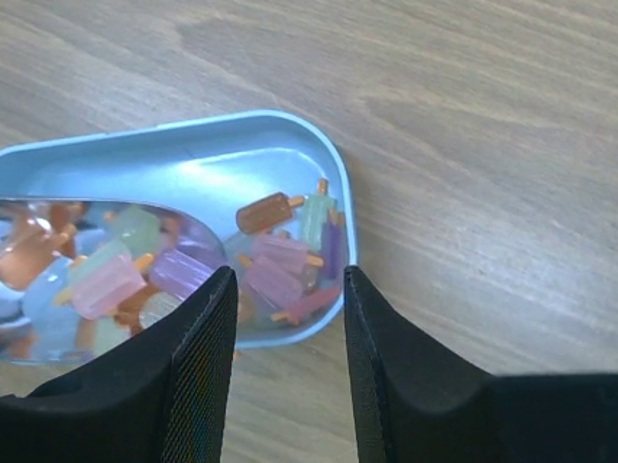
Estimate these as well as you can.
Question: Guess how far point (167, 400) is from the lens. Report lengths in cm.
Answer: I'd estimate 8.0 cm.

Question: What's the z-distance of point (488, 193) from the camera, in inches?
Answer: Roughly 10.8 in.

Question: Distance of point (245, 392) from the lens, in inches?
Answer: I'd estimate 11.5 in.

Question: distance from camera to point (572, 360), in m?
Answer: It's about 0.269 m away.

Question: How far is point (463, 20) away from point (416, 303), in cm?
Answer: Around 14.2 cm, point to point.

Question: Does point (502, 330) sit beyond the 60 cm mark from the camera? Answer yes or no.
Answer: no

